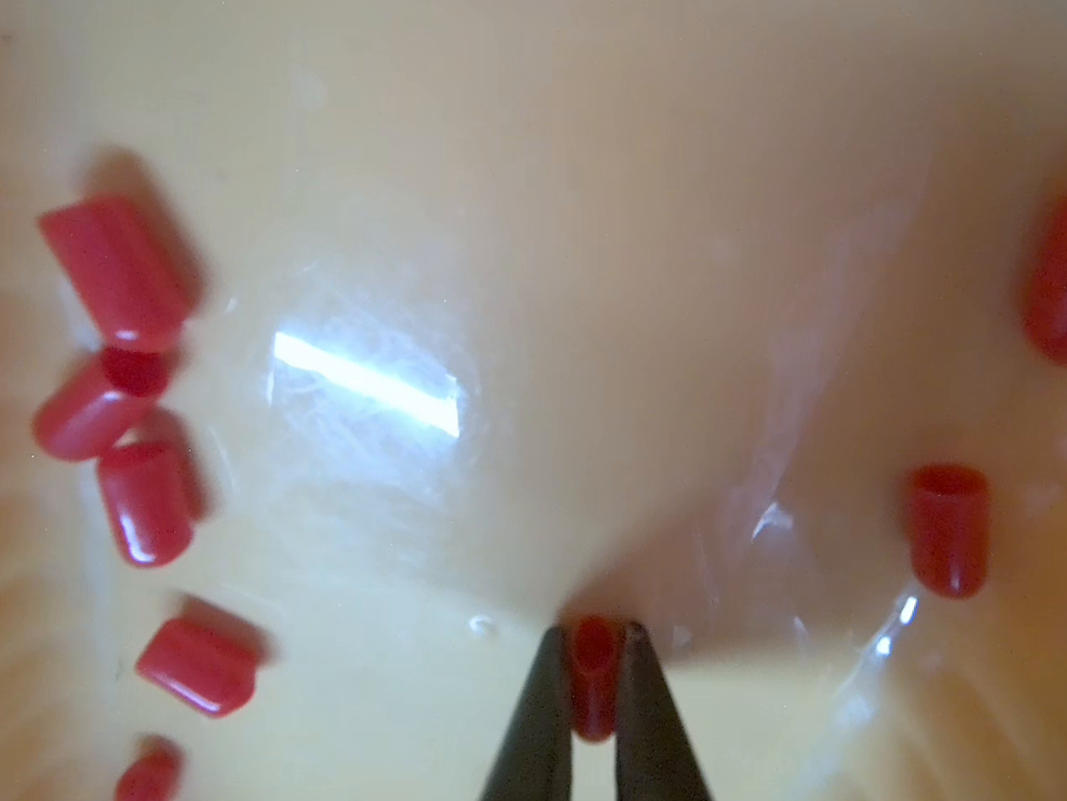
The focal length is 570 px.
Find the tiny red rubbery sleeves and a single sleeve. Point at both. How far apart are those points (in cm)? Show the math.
Tiny red rubbery sleeves: at (145, 502), depth ~ 8.2 cm
Single sleeve: at (593, 710), depth ~ 8.8 cm
Difference across the image ~ 7.1 cm
Depth difference = 8.8 - 8.2 = 0.6 cm
Total distance = sqrt(difference across the image**2 + depth difference**2) = sqrt(7.1**2 + 0.6**2) = 7.1 cm
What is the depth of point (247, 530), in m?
0.088
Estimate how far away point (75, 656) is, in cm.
9.7
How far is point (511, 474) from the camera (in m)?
0.082
